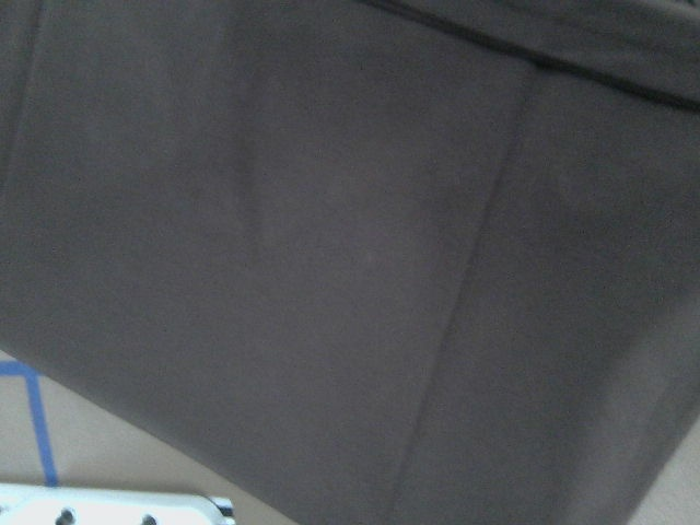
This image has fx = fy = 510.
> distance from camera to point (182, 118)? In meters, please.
~0.270 meters.
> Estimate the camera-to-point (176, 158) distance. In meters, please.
~0.274 meters.
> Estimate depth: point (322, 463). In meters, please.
~0.276 meters.
